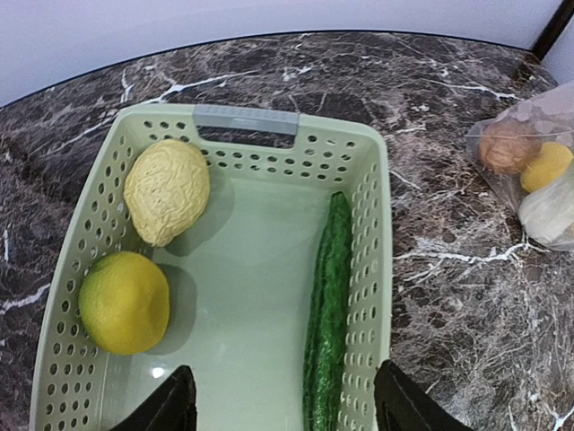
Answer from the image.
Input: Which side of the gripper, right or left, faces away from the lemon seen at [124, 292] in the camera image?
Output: right
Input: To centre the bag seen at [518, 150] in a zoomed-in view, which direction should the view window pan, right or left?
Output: right
